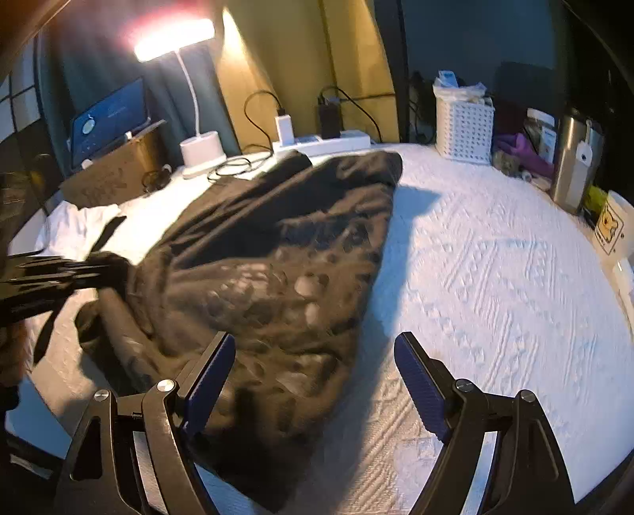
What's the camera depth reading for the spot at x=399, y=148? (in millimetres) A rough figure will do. 410 millimetres
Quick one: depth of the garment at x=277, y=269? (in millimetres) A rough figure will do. 190 millimetres
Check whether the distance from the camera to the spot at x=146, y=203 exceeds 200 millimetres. yes
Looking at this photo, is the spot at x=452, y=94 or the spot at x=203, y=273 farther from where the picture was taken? the spot at x=452, y=94
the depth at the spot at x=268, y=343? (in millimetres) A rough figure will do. 150 millimetres
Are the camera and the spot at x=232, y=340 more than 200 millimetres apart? no
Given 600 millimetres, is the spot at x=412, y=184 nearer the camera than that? yes
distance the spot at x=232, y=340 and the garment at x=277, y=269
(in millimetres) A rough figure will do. 88 millimetres
